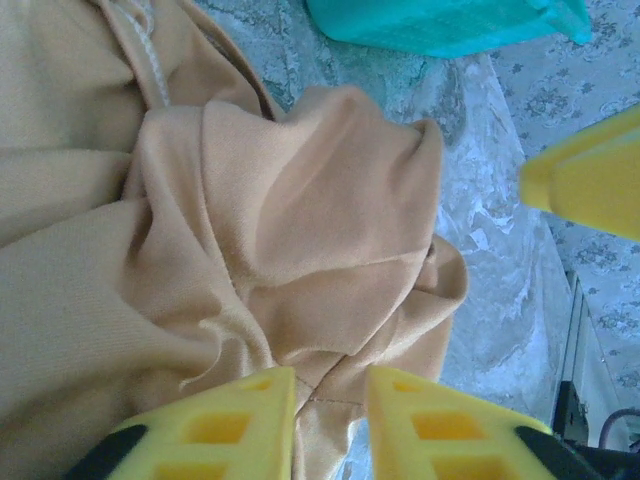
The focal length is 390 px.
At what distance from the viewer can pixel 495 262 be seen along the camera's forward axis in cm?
35.1

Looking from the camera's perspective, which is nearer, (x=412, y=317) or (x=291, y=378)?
(x=291, y=378)

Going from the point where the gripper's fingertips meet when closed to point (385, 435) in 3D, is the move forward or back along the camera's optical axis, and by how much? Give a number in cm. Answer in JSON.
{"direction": "back", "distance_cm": 2.5}

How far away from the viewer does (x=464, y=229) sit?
1.038 ft

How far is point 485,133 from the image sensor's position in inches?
15.73

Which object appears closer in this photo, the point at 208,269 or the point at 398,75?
the point at 208,269

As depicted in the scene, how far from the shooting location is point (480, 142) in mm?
385

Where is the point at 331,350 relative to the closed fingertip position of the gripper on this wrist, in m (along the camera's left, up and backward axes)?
(-0.001, 0.005, -0.015)

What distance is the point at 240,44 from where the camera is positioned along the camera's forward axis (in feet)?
0.579

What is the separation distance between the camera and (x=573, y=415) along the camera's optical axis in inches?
16.53

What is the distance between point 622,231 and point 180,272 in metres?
0.105

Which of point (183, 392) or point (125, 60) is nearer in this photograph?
point (183, 392)

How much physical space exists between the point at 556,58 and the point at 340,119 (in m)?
0.493

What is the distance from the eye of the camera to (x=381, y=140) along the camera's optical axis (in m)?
0.125

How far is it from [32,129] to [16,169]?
0.016m

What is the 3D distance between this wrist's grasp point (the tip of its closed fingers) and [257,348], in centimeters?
2.0

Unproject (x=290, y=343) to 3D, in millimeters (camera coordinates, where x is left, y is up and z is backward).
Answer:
(9, -28, -107)

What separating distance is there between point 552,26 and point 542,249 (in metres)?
0.292

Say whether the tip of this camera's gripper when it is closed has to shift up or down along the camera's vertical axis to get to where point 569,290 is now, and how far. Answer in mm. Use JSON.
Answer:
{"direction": "down", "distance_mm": 34}

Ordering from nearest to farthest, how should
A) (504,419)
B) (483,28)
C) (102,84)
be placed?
(504,419)
(102,84)
(483,28)

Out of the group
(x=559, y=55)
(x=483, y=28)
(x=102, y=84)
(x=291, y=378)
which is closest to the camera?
(x=291, y=378)

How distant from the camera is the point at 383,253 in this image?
11.3 cm

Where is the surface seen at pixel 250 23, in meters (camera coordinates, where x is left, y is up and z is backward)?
(0.035, 0.103, -0.184)

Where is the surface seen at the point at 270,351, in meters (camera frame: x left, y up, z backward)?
(0.015, -0.030, -0.106)

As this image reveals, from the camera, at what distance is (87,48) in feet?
0.342

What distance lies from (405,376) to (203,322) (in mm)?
45

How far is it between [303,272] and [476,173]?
30.1 cm
